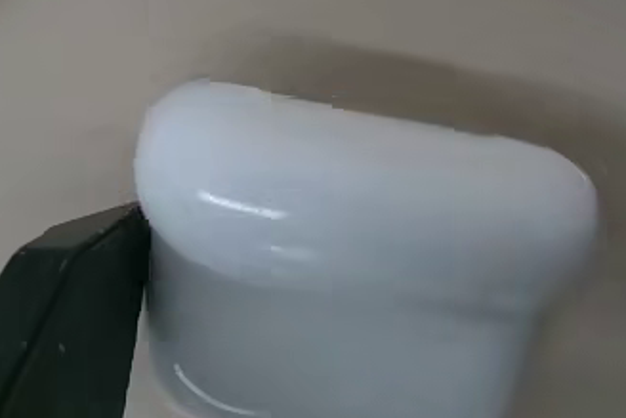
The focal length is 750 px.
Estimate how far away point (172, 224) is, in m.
0.083
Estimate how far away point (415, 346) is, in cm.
9.0
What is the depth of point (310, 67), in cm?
10.0
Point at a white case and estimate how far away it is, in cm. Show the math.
Pixel: (363, 287)
Opposite edges: (151, 239), (540, 317)
Size in the image = √((540 - 151)² + (317 - 239)²) = 397 px
Physical size ≈ 4.7 cm
Distance from the camera = focal length · physical size / size in the image = 750 · 4.7 / 397 = 8.9 cm
